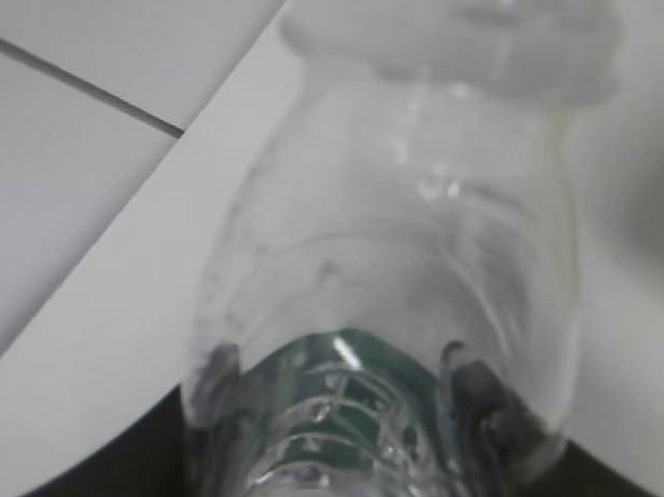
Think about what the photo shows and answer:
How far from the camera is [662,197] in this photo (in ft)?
0.676

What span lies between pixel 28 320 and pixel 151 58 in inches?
10.13

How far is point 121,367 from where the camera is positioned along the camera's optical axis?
36.4cm

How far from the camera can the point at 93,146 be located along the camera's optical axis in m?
0.371

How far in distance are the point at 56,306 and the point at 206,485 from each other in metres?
0.390

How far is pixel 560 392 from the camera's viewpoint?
0.209 meters

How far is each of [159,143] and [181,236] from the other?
8.0 centimetres

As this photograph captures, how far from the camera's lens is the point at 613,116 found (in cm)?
22.5

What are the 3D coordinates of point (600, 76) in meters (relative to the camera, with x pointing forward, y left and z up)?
(0.229, -0.116, 0.075)

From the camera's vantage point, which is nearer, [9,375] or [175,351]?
[175,351]

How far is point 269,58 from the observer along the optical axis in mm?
365

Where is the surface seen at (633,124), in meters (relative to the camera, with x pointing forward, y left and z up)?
(0.219, -0.124, 0.051)

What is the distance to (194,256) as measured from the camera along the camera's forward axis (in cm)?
35.5

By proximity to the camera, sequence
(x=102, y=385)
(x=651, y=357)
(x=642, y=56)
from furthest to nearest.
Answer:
1. (x=102, y=385)
2. (x=642, y=56)
3. (x=651, y=357)

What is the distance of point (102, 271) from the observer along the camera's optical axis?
0.408 m

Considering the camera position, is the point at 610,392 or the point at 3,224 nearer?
the point at 610,392

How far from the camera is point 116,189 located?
40.7cm

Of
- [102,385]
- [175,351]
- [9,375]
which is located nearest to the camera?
[175,351]

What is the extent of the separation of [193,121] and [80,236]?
129 mm

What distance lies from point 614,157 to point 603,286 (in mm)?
55

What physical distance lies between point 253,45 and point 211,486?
0.343 metres

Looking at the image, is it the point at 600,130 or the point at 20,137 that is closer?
the point at 600,130

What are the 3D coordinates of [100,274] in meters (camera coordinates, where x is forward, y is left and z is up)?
(0.409, 0.176, -0.020)
